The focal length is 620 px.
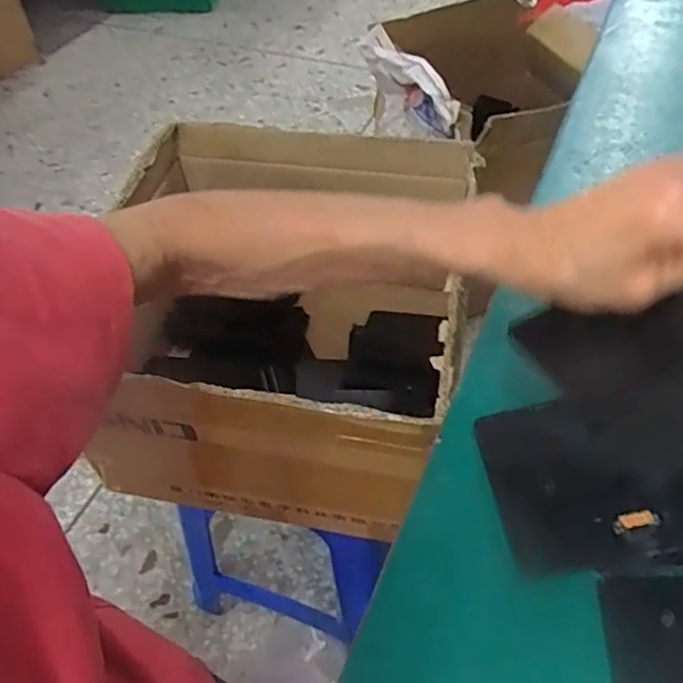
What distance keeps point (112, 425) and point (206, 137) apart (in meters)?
0.39

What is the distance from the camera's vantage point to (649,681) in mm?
299

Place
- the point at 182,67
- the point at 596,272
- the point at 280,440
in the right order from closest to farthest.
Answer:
the point at 596,272 < the point at 280,440 < the point at 182,67

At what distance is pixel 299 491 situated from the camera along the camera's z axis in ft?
2.02

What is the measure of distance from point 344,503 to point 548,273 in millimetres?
380

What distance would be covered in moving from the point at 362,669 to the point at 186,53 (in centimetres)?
279.6

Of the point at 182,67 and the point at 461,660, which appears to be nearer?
the point at 461,660

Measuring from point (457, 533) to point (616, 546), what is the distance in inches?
3.27

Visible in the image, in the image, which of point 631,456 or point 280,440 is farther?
point 280,440

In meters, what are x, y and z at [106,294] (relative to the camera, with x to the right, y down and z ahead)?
(-0.111, -0.022, 0.295)

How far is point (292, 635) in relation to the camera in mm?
1039

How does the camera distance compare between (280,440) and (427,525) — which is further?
(280,440)

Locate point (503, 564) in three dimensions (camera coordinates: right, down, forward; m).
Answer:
(0.089, 0.122, 0.343)

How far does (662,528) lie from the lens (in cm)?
33.0

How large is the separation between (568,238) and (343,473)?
33.7 centimetres

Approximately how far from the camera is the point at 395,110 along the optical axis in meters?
1.38

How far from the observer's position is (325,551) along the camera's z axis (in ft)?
3.68

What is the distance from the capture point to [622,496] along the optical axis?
0.34m

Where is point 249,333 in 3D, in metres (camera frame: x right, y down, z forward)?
(-0.118, -0.010, 0.801)

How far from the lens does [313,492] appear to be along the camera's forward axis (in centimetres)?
61.2

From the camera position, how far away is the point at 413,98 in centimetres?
130.0

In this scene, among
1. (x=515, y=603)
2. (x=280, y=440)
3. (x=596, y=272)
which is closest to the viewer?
(x=596, y=272)

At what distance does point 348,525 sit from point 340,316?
1.048 ft
